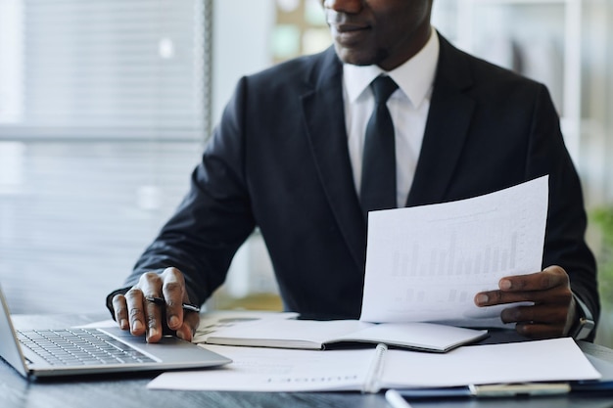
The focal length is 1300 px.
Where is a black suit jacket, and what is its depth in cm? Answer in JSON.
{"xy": [318, 187], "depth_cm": 215.2}
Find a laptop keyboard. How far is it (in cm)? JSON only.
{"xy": [79, 347], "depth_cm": 158.8}
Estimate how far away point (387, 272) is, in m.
1.681
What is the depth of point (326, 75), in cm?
222.0
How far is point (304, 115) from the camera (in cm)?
219.9
